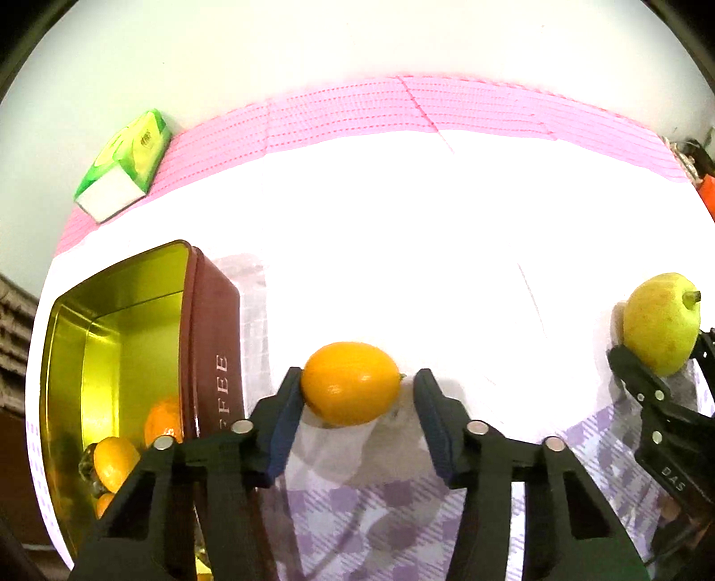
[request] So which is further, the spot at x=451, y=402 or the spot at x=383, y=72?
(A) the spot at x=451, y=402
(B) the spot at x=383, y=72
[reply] B
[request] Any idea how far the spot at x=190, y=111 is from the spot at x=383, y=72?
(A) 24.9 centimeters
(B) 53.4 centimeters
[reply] A
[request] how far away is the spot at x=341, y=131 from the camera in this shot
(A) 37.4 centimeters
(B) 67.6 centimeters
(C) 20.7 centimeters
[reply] C
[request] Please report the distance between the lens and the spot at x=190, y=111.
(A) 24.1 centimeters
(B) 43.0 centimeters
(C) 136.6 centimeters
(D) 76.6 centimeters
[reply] A
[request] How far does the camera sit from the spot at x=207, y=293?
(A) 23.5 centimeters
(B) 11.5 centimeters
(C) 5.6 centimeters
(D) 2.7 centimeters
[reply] B
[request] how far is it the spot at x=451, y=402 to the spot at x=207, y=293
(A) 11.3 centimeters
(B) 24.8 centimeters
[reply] A
